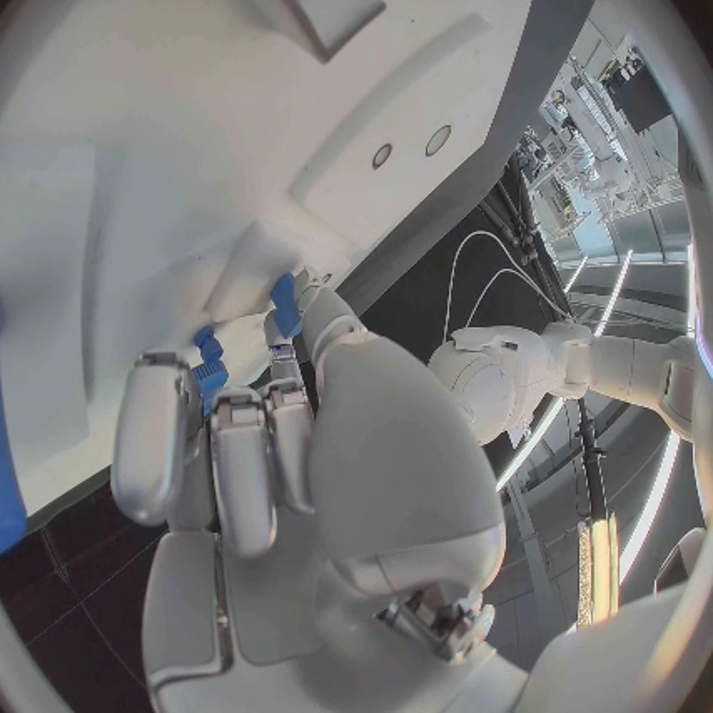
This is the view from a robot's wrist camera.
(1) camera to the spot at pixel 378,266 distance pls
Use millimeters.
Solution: ~338 millimeters
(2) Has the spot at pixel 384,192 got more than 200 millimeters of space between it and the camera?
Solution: no
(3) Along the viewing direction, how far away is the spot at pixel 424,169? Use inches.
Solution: ~5.6 inches
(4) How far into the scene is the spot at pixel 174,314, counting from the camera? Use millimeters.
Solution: ~85 millimeters
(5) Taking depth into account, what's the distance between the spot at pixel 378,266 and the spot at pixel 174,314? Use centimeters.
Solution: ~29.6 centimeters
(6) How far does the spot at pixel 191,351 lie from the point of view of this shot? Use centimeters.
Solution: ~12.1 centimeters
